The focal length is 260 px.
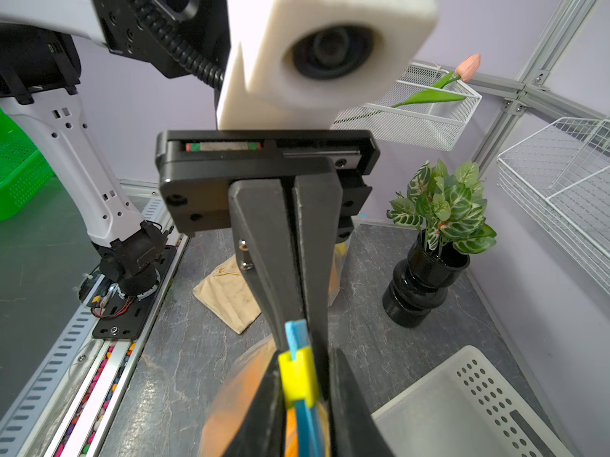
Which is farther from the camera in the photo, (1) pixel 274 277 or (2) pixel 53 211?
(2) pixel 53 211

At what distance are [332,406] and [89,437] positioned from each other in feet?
1.541

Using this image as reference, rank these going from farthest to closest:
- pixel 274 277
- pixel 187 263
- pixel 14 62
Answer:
pixel 187 263, pixel 14 62, pixel 274 277

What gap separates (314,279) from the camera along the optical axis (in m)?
0.093

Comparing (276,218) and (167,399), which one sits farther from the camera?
(167,399)

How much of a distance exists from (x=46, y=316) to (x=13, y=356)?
6.2 cm

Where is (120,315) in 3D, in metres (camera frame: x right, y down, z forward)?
(-0.327, 0.142, 0.454)

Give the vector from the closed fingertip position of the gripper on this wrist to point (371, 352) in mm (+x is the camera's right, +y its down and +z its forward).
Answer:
(125, 168, 391)

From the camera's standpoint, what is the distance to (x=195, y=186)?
0.313 feet

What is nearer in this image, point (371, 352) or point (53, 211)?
point (371, 352)

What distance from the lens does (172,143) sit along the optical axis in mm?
98

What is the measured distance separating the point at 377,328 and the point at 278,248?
492 millimetres

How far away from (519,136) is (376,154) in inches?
27.37

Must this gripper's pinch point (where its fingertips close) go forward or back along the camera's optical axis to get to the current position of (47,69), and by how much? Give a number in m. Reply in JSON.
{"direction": "forward", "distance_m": 0.170}

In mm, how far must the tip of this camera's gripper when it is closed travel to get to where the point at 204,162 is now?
82

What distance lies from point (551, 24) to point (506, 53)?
0.084m

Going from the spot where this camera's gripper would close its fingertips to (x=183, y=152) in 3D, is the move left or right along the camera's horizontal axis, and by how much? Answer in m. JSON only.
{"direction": "left", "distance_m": 0.047}

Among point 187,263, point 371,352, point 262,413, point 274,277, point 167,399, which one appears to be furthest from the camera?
point 187,263

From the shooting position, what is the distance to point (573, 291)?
47.4 centimetres

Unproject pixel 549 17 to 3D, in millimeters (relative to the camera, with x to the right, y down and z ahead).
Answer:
(502, -404, 516)

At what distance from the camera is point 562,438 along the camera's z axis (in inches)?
17.23

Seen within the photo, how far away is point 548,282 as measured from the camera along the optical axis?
0.516 meters

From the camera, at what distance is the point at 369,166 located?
12.9 cm

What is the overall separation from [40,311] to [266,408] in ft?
1.960

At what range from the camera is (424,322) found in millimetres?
550

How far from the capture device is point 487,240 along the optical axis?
36.0 centimetres

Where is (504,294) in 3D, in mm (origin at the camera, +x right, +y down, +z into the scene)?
(466, 144, 605)
